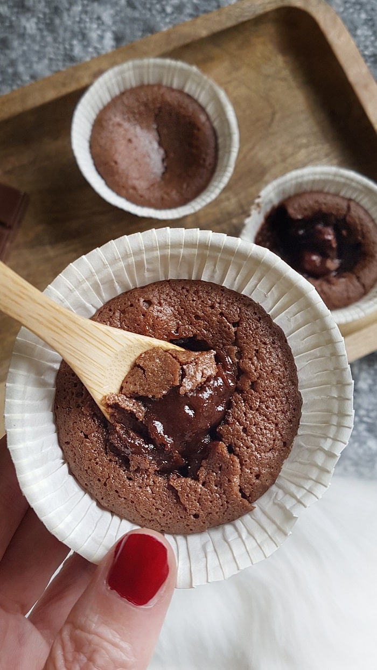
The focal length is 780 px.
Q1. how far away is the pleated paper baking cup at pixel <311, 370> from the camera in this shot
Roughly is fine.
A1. 7 inches

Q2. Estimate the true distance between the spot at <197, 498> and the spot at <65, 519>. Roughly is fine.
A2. 1 inch

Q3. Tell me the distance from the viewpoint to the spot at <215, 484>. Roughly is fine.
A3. 7 inches

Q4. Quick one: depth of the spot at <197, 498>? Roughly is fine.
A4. 7 inches

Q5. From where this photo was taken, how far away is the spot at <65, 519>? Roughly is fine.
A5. 6 inches

